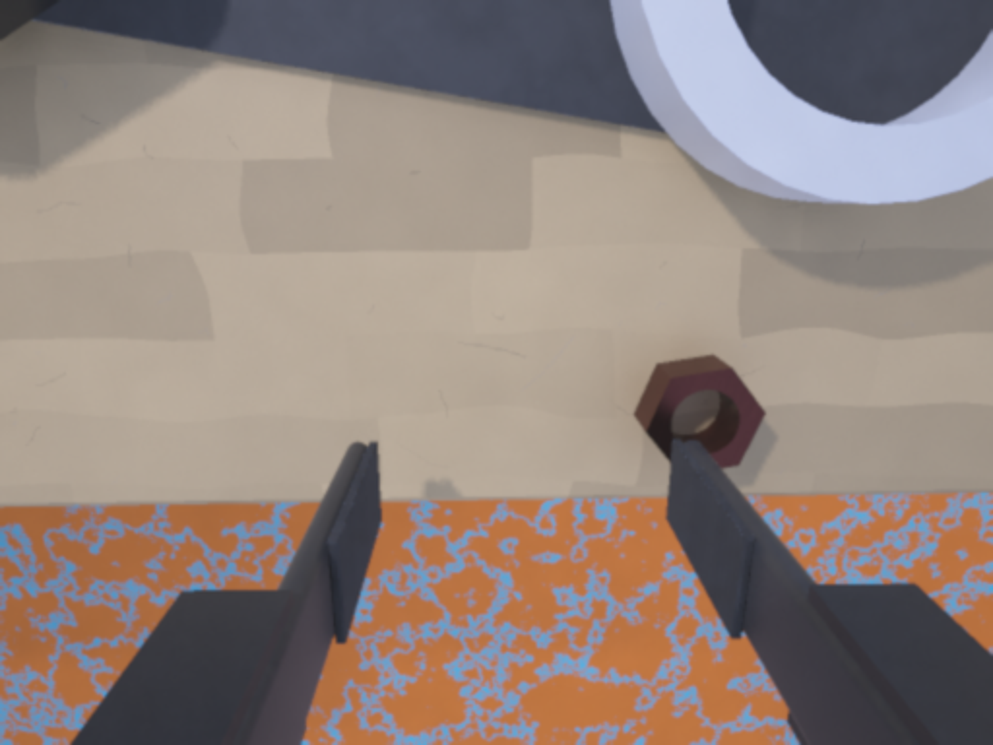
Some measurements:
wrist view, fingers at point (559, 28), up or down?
Up.
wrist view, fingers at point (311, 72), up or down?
Up.
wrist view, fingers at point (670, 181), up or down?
Up.
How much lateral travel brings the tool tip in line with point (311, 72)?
Left: 48 millimeters.
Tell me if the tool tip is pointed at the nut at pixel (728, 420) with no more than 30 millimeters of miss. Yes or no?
No.
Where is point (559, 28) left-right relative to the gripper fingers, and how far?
Right: 8 millimeters.
